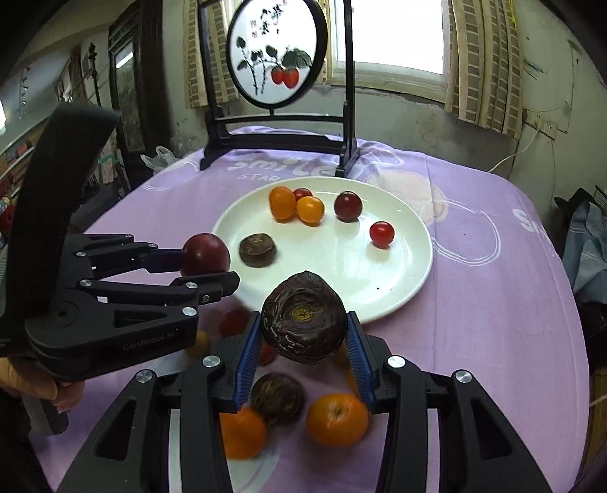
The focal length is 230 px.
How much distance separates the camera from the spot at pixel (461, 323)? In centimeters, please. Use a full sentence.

The distance from the camera to the spot at pixel (461, 323) is 19.2 centimetres.

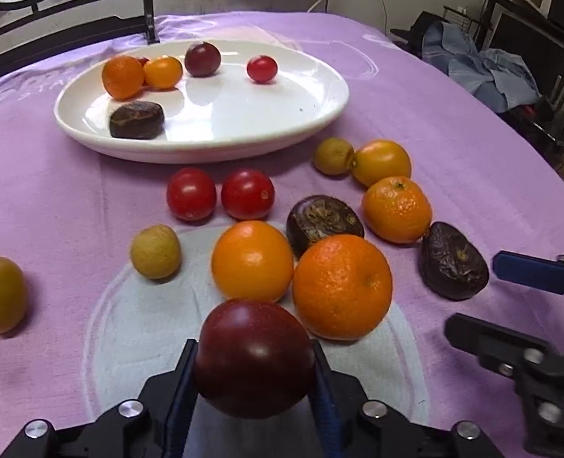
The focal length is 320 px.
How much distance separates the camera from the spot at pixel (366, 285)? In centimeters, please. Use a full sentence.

The distance from the camera to the spot at pixel (366, 285) is 12.2 centimetres.

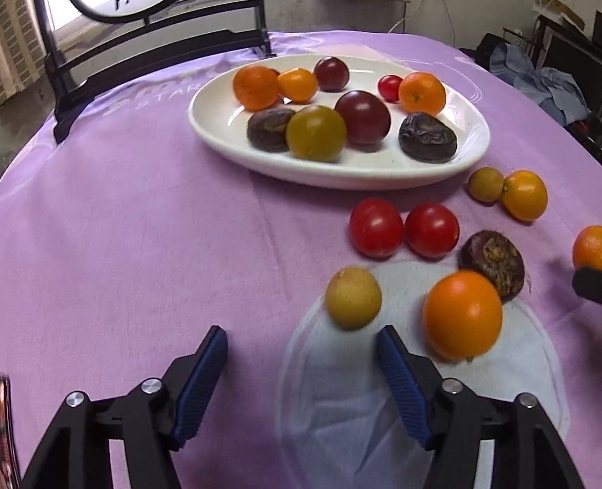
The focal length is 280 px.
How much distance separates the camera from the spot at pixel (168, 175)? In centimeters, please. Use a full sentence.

The distance from the camera to the spot at pixel (168, 175) is 19.1 centimetres.

